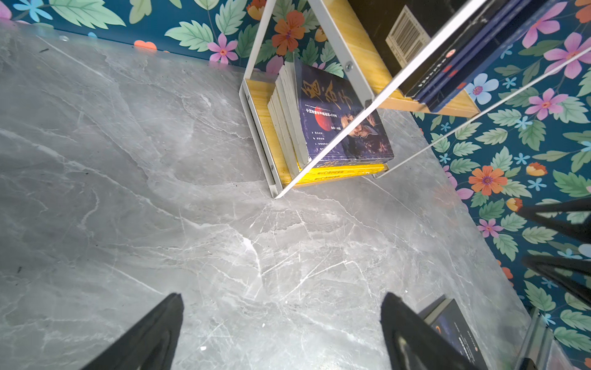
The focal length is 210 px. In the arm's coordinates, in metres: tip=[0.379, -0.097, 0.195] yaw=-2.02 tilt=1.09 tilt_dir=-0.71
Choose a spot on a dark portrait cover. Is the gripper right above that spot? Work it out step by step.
Dark portrait cover: at (329, 103)
Going straight down, the gripper lands at: (211, 319)
Offset right in the image ≈ 0.121 m
Offset up in the image ≈ 0.281 m
Image right, in the arm's axes = (cos(yaw), sin(yaw)) = (cos(-2.02), sin(-2.02)) = (-0.434, -0.901)
Image up, in the arm's axes = (-sin(yaw), cos(yaw)) = (0.901, -0.434)
Move = offset right × image right + offset up × image up = 0.121 × (-0.434, -0.901) + 0.281 × (0.901, -0.434) = (0.201, -0.231) m
New position = tip + move = (0.379, -0.097) + (0.201, -0.231) = (0.580, -0.328) m
Length of the move = √(0.201² + (-0.231)²) = 0.306 m
Lined up (within 0.02 m)? 0.306 ≥ 0.02, so no
